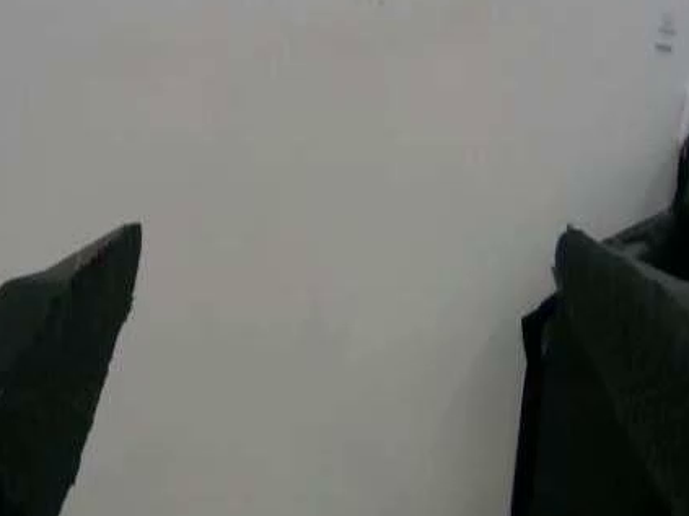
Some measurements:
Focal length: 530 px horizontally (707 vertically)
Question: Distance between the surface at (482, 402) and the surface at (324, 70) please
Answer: About 28.7cm.

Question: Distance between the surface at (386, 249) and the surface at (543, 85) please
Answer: About 18.9cm.

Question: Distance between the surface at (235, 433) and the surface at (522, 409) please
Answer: About 28.0cm.

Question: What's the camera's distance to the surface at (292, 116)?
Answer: About 50.7cm.

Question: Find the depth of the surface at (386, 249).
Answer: About 51.7cm.

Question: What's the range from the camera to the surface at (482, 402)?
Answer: About 52.8cm.

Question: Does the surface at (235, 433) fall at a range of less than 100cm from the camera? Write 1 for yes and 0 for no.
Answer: 1

